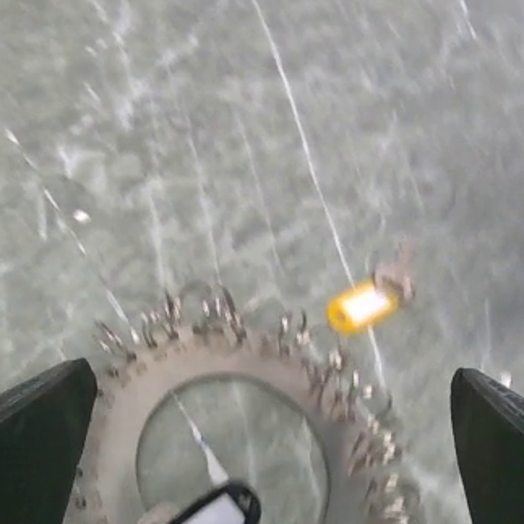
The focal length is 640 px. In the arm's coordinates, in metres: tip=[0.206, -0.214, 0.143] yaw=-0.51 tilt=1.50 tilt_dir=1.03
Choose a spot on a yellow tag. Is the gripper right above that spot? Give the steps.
Yellow tag: pixel (359, 307)
Going straight down, the gripper lands at: (149, 520)
Error right in the image ≈ 0.095 m
Error up in the image ≈ 0.124 m
Image right, in the arm's axes = (cos(yaw), sin(yaw)) = (cos(-0.51), sin(-0.51)) = (0.873, -0.488)
Image up, in the arm's axes = (-sin(yaw), cos(yaw)) = (0.488, 0.873)
Move = error right × image right + error up × image up = 0.095 × (0.873, -0.488) + 0.124 × (0.488, 0.873) = (0.143, 0.062) m
Goal = tip + move = (0.206, -0.214) + (0.143, 0.062) = (0.349, -0.152) m
Length of the move = √(0.143² + 0.062²) = 0.156 m
Lined up (within 0.02 m)? 0.156 ≥ 0.02, so no
